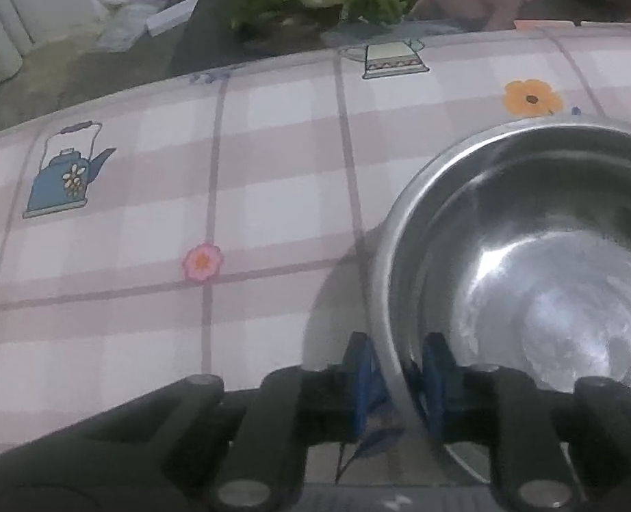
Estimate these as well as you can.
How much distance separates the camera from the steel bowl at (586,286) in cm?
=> 18.4 cm.
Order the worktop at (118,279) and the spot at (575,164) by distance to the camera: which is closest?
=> The spot at (575,164).
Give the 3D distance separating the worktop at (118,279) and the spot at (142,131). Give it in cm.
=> 10.6 cm.
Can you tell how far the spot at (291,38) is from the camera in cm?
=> 42.2 cm.
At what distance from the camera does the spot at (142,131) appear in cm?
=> 30.7 cm.
